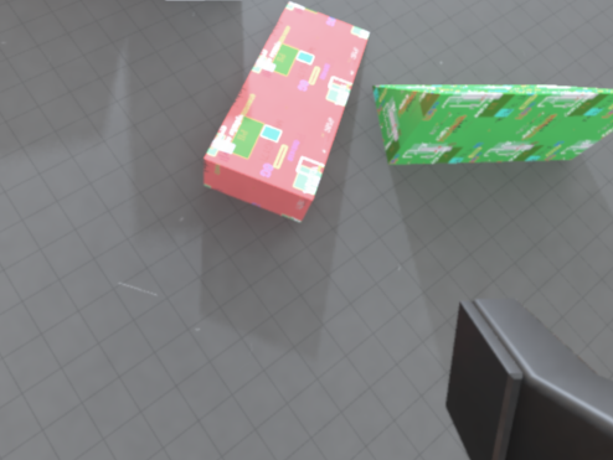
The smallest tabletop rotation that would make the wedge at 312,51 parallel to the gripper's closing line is 69°.
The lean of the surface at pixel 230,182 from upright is 0°.
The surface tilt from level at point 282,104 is 12°.
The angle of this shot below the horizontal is 67°.
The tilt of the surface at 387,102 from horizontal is 90°.
